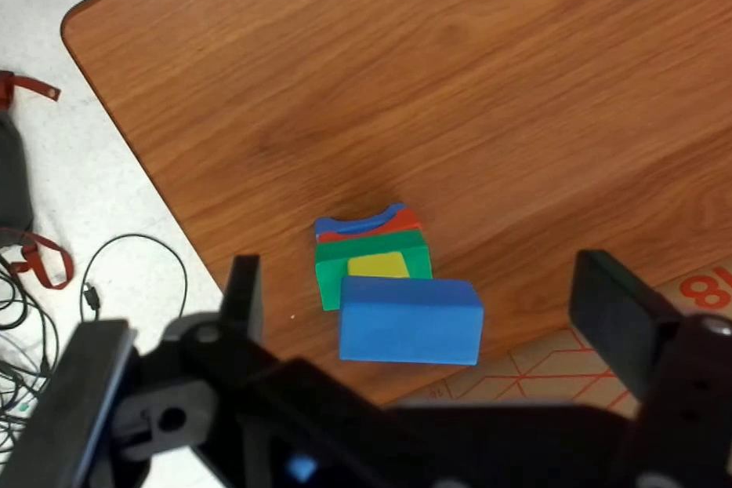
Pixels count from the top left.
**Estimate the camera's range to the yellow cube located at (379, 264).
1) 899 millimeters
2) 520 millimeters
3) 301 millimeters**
3)

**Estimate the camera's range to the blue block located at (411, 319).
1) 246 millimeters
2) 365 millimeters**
1)

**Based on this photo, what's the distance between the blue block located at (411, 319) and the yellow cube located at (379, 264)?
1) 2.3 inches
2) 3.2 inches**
1)

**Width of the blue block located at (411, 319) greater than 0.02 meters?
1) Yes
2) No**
1)

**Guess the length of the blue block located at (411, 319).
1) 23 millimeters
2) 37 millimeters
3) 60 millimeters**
3)

